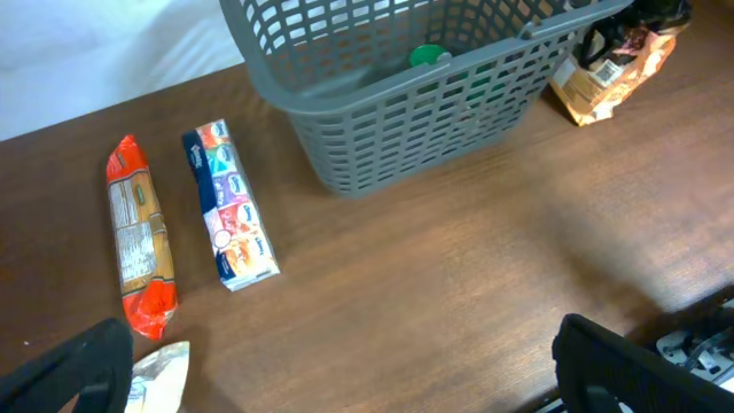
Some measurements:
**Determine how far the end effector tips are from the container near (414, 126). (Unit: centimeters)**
37.7 cm.

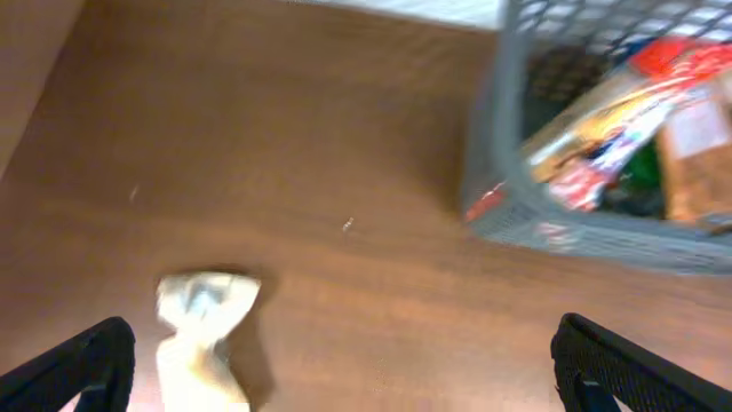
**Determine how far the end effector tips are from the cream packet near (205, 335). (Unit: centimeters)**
42.4 cm.

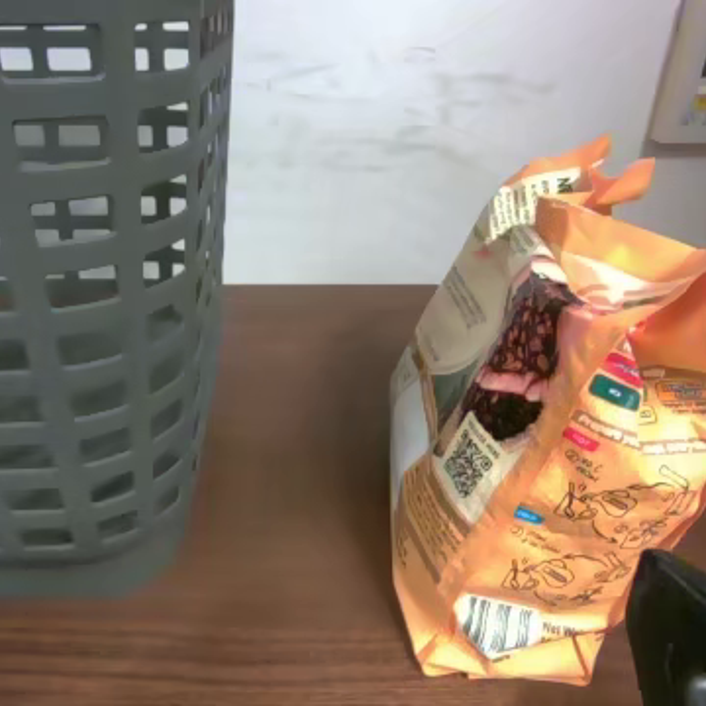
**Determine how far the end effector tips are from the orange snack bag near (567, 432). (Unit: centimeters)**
14.6 cm.

